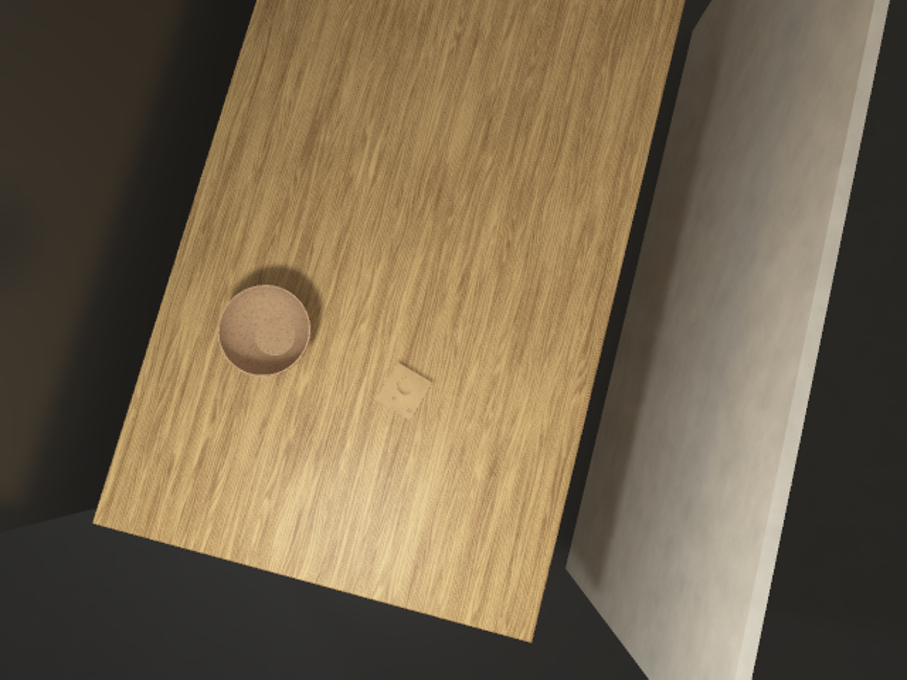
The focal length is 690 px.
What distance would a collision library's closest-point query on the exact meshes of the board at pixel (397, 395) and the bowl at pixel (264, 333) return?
around 13.9 centimetres
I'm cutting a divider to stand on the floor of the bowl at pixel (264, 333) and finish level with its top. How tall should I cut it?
around 7.0 centimetres
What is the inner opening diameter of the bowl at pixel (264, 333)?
around 14.3 centimetres
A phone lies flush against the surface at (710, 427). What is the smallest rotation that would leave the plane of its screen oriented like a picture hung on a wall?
around 0 degrees
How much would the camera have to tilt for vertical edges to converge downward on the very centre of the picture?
around 6 degrees
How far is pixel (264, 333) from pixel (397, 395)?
around 25.2 centimetres
